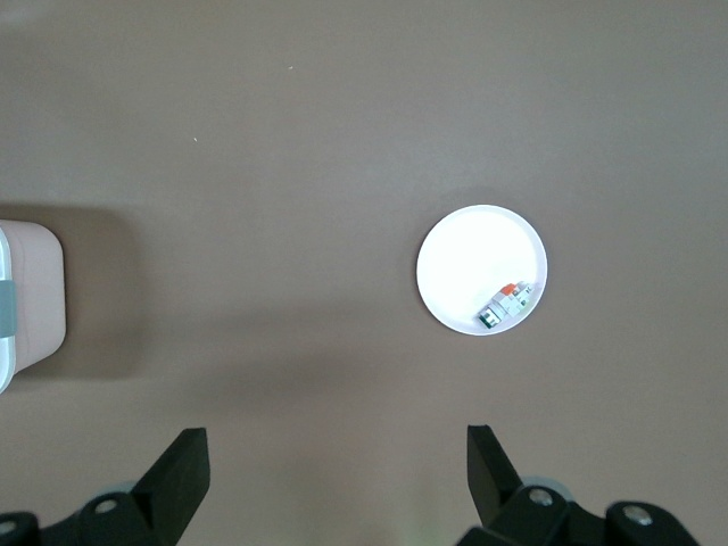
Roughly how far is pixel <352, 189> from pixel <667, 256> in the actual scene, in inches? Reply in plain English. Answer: About 18.4 inches.
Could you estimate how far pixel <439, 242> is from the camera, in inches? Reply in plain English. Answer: That's 24.7 inches.
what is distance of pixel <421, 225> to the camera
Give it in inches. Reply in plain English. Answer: 24.8 inches.
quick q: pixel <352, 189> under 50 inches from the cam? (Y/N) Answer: Y
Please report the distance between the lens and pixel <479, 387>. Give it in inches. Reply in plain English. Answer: 25.8 inches.
